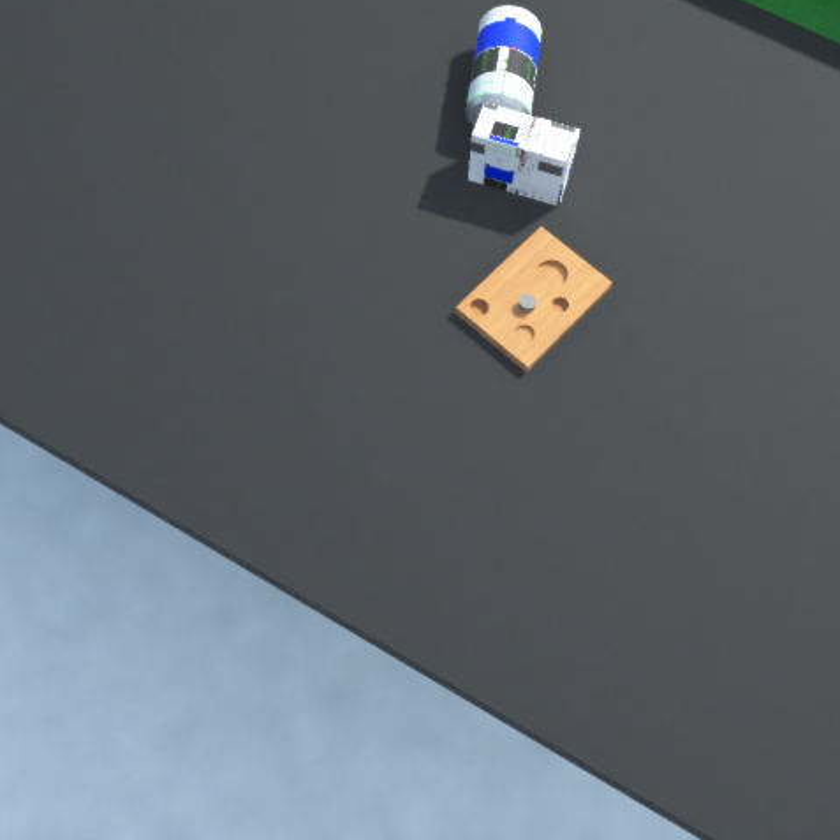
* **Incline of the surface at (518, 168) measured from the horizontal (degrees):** 90
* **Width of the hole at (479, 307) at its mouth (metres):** 0.019
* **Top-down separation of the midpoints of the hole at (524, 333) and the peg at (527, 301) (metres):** 0.030
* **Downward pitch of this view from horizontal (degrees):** 68
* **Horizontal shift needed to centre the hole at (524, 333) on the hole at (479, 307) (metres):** 0.051
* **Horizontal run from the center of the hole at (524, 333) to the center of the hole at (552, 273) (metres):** 0.072
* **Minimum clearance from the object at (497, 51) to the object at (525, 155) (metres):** 0.015
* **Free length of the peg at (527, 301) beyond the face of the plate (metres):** 0.010
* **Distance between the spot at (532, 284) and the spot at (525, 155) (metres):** 0.123
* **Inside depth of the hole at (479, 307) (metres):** 0.009
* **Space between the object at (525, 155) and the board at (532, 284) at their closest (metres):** 0.036
